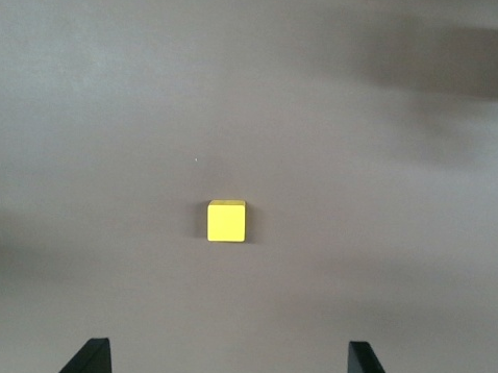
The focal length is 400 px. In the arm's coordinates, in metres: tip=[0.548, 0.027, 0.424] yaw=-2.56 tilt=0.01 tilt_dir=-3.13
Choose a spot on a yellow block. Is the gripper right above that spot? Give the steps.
Yellow block: at (226, 213)
Where the gripper would land: (246, 214)
Gap right in the picture ≈ -0.026 m
Gap up in the picture ≈ 0.003 m
Picture right, in the arm's axes = (cos(yaw), sin(yaw)) = (cos(-2.56), sin(-2.56)) = (-0.836, -0.549)
Picture up, in the arm's axes = (-sin(yaw), cos(yaw)) = (0.549, -0.836)
Move = gap right × picture right + gap up × picture up = -0.026 × (-0.836, -0.549) + 0.003 × (0.549, -0.836) = (0.023, 0.012) m
New position = tip + move = (0.548, 0.027) + (0.023, 0.012) = (0.571, 0.039) m
Length of the move = √(0.023² + 0.012²) = 0.026 m
Lined up (within 0.02 m)? 0.026 ≥ 0.02, so no
